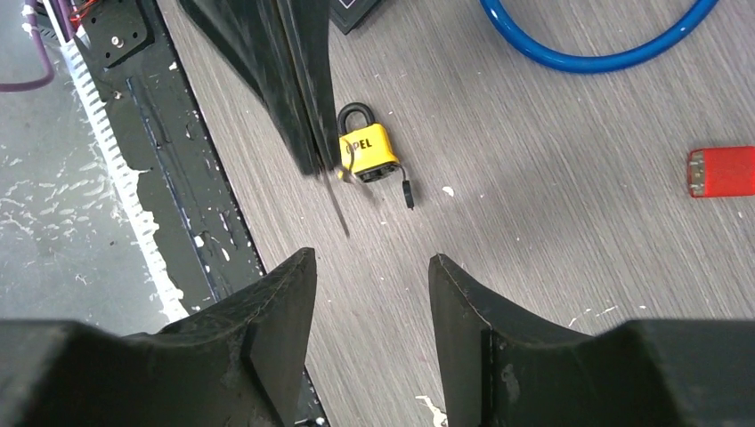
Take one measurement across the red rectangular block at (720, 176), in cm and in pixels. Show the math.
Physical size ≈ 3.3 cm
Endpoints: (720, 147), (721, 197)
Apparent size = √((721 − 720)² + (197 − 147)²) = 50 px
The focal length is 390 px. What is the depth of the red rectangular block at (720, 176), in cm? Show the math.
Distance = focal length × physical size / apparent size = 390 × 3.3 / 50 = 25.7 cm
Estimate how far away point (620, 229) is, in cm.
29.0
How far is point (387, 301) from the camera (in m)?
0.34
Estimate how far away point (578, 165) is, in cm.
29.5
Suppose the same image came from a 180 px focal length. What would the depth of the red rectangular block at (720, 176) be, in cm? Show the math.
Distance = focal length × physical size / apparent size = 180 × 3.3 / 50 = 11.9 cm
